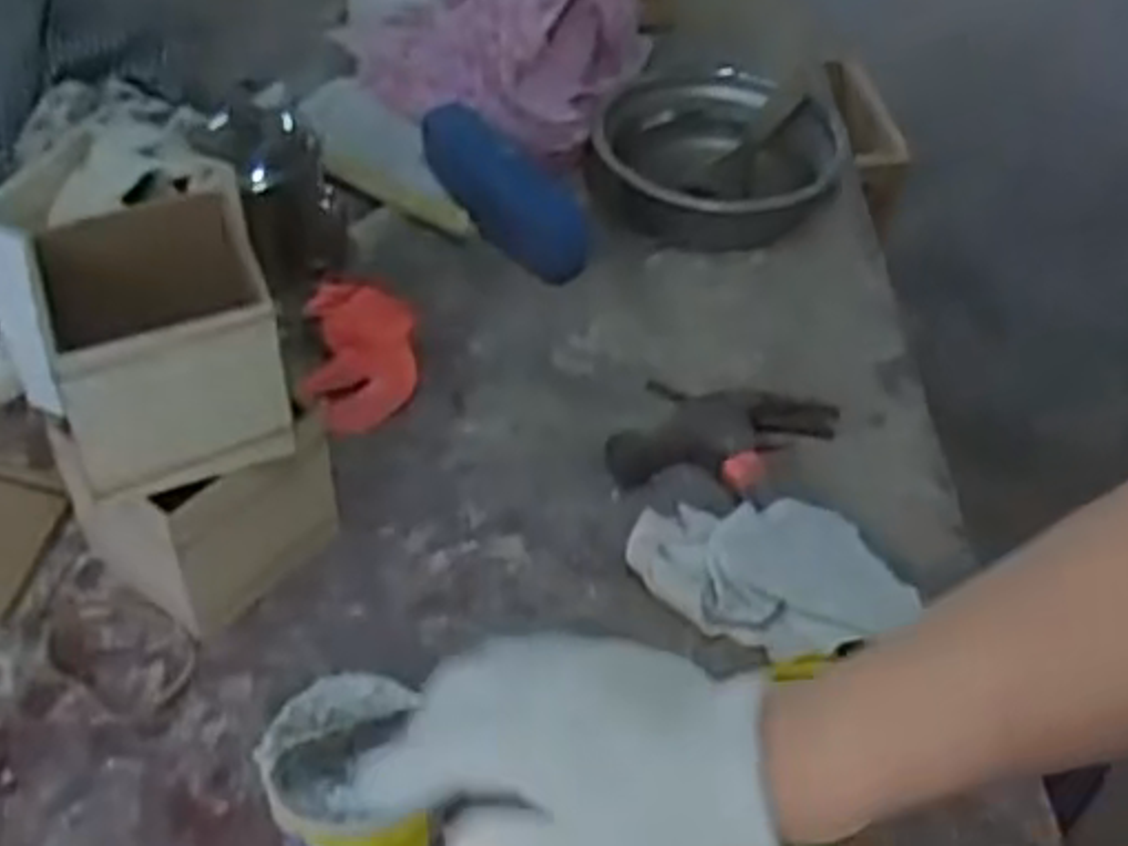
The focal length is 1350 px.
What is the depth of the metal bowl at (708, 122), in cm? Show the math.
Endpoints: (589, 162), (849, 162)
True size ≈ 17.9 cm
Apparent size = 849 − 589 = 260 px
Distance from the camera = focal length × true size ÷ apparent size = 1350 × 17.9 ÷ 260 = 92.9 cm
